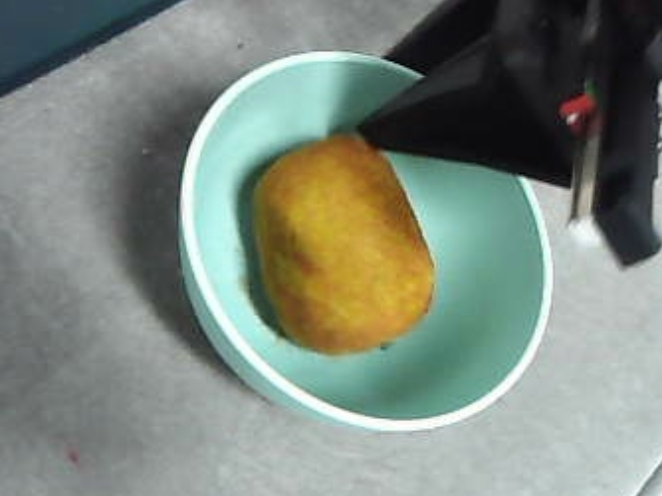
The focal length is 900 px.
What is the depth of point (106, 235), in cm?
29.0
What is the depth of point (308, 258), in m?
0.276
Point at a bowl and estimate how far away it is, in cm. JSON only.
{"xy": [433, 377], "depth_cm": 29.7}
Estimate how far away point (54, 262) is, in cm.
27.9
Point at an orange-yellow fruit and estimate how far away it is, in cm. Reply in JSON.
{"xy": [345, 256], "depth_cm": 27.5}
